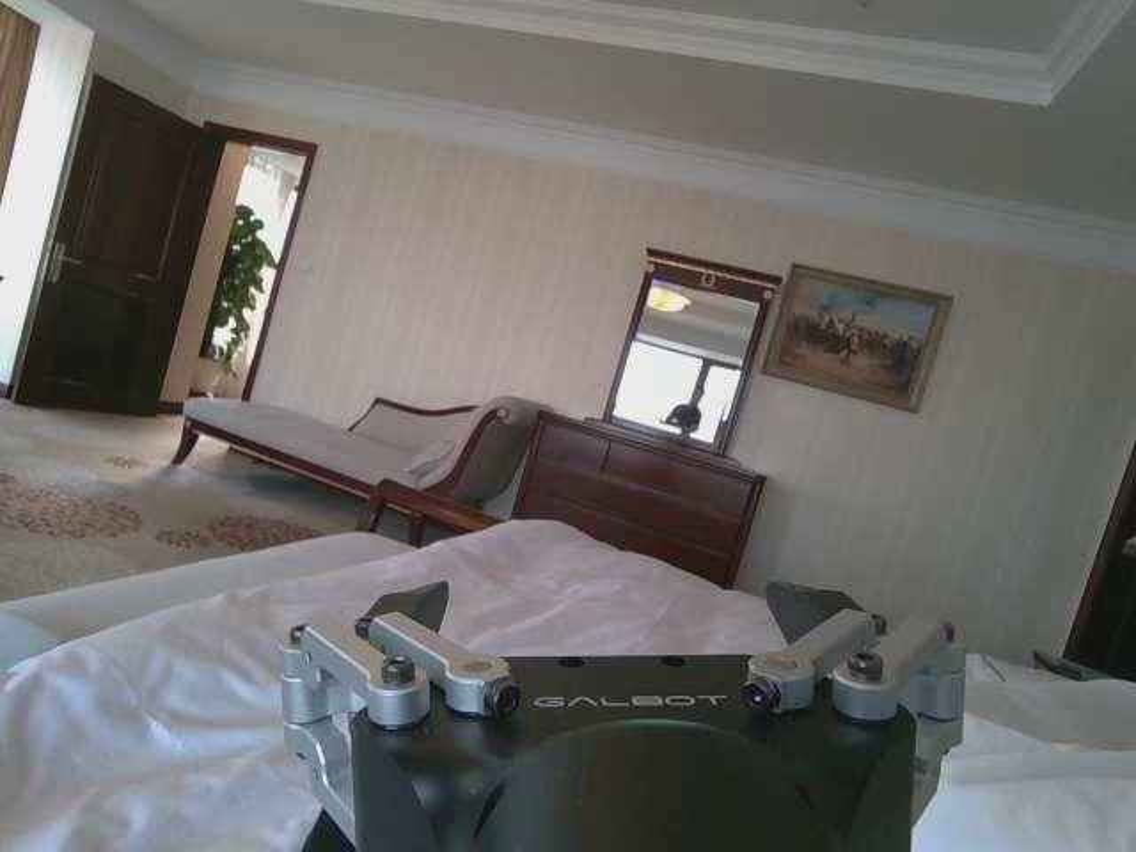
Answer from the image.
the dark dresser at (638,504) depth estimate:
3.35 m.
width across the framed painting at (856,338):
0.78 m.
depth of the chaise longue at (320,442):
3.66 m.
